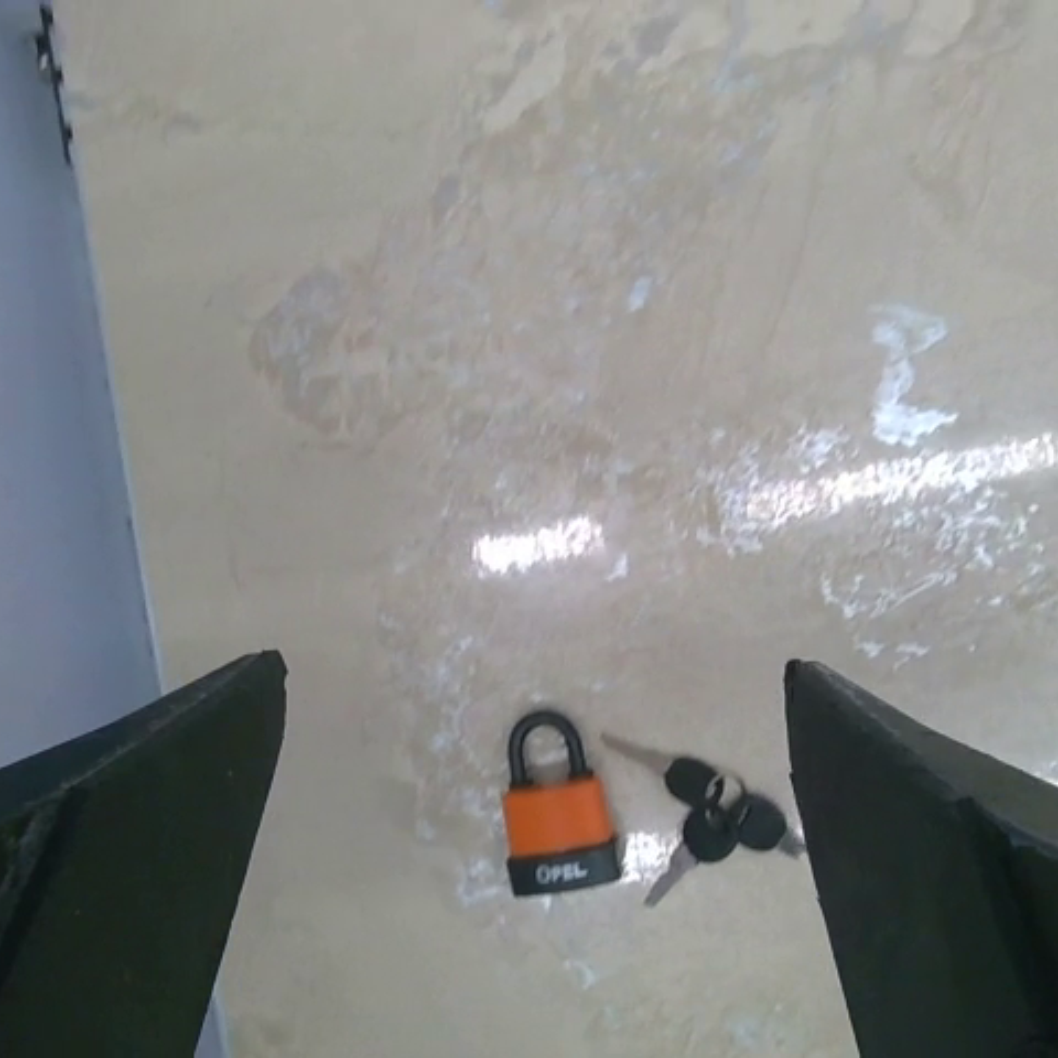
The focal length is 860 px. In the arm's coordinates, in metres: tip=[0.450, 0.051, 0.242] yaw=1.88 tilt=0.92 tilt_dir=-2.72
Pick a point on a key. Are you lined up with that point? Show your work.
Key: pixel (708, 827)
Going straight down, the gripper lands at: (629, 628)
Offset right in the picture ≈ 0.033 m
Offset up in the picture ≈ -0.082 m
Picture right, in the arm's axes = (cos(yaw), sin(yaw)) = (cos(1.88), sin(1.88)) = (-0.304, 0.953)
Picture up, in the arm's axes = (-sin(yaw), cos(yaw)) = (-0.953, -0.304)
Move = offset right × picture right + offset up × picture up = 0.033 × (-0.304, 0.953) + (-0.082) × (-0.953, -0.304) = (0.068, 0.056) m
Target = tip + move = (0.450, 0.051) + (0.068, 0.056) = (0.518, 0.107) m
Distance to move = √(0.068² + 0.056²) = 0.088 m
Lined up (within 0.02 m)? 0.088 ≥ 0.02, so no
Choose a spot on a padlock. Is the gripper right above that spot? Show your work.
Padlock: pixel (560, 836)
Going straight down, the gripper lands at: (629, 628)
Offset right in the picture ≈ -0.026 m
Offset up in the picture ≈ -0.083 m
Picture right, in the arm's axes = (cos(yaw), sin(yaw)) = (cos(1.88), sin(1.88)) = (-0.304, 0.953)
Picture up, in the arm's axes = (-sin(yaw), cos(yaw)) = (-0.953, -0.304)
Move = offset right × picture right + offset up × picture up = -0.026 × (-0.304, 0.953) + (-0.083) × (-0.953, -0.304) = (0.087, 0.000) m
Target = tip + move = (0.450, 0.051) + (0.087, 0.000) = (0.537, 0.051) m
Distance to move = √(0.087² + 0.000²) = 0.087 m
Lined up (within 0.02 m)? 0.087 ≥ 0.02, so no
